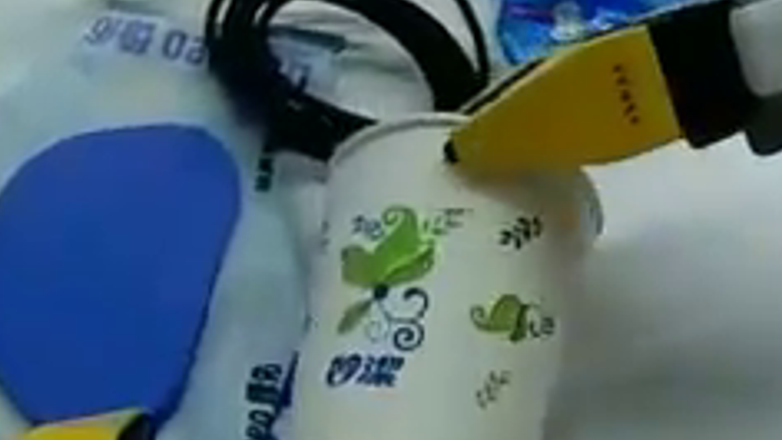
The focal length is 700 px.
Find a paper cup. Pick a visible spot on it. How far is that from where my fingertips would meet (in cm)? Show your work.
Where the fingertips would meet: at (477, 396), depth ~ 12.4 cm
Paper cup: at (445, 276), depth ~ 14.8 cm
Forward = object depth - fingertip depth = 14.8 - 12.4 = 2.4 cm
Right of the fingertips ~ -0.7 cm
Down from the fingertips ~ -1.8 cm
Total distance = sqrt(forward**2 + right**2 + down**2) = sqrt(2.4**2 + (-0.7)**2 + (-1.8)**2) = 3.1 cm
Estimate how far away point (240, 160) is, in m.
0.217
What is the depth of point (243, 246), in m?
0.195
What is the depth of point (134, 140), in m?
0.202
